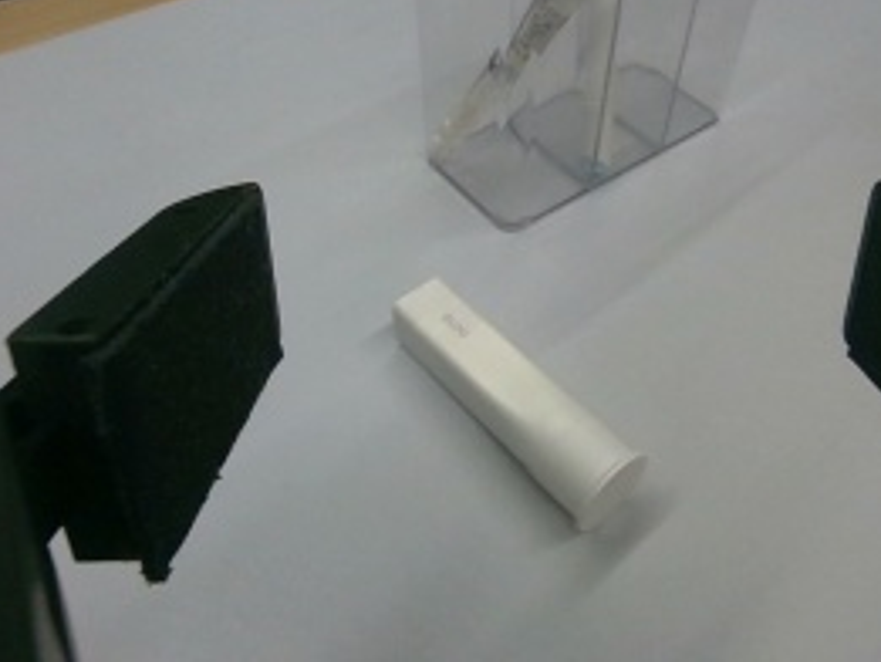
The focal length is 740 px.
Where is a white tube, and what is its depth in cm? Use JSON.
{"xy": [555, 437], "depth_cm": 20.2}
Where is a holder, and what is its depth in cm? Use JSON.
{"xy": [616, 99], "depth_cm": 27.3}
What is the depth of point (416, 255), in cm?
27.7
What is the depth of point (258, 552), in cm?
19.9
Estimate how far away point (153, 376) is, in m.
0.075
